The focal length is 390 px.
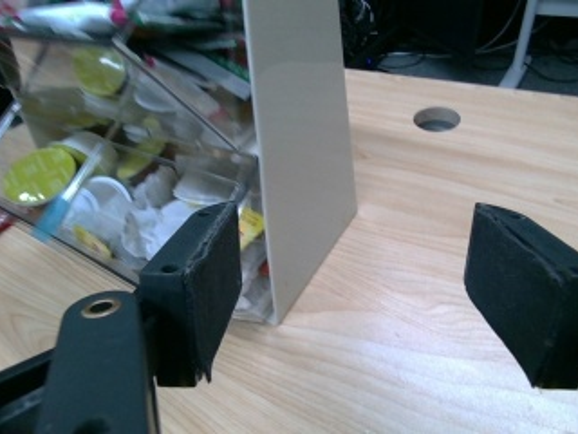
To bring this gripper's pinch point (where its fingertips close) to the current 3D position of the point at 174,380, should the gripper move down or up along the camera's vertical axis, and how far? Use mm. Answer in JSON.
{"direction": "down", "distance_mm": 24}

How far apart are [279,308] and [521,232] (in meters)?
0.21

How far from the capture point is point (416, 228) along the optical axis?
316mm

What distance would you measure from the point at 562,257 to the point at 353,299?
220mm

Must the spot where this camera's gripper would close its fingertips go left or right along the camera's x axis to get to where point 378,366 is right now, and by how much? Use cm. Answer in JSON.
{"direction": "right", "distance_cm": 3.8}

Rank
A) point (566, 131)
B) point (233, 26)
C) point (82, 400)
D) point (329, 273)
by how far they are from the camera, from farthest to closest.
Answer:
point (566, 131) → point (329, 273) → point (233, 26) → point (82, 400)

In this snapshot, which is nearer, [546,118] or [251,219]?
[251,219]

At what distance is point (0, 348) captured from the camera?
1.045ft

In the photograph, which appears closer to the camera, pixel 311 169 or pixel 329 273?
pixel 311 169

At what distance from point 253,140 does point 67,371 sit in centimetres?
16.7

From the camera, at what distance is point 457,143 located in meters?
0.38

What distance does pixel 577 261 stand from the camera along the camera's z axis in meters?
0.07

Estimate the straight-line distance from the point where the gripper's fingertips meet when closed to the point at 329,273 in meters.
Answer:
0.20

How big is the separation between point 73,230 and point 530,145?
15.40 inches

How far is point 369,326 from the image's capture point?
0.27m

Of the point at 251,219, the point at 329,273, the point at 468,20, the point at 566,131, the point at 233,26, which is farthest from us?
the point at 468,20

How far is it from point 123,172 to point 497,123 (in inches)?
14.14

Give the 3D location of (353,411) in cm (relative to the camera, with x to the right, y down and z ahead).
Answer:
(3.8, 11.5, 22.9)

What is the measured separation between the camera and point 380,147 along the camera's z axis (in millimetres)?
402

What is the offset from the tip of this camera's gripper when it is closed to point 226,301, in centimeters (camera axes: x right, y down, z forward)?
(-3.2, 1.2, -2.3)

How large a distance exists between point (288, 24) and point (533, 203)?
24.8 cm

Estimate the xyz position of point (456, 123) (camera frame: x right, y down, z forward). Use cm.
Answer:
(18.2, -10.1, 41.1)

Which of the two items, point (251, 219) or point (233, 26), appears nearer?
point (233, 26)

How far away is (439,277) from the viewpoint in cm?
27.9

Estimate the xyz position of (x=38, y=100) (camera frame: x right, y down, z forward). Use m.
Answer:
(-0.203, -0.095, 0.338)

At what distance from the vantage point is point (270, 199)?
0.23 m

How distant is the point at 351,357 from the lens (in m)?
0.25
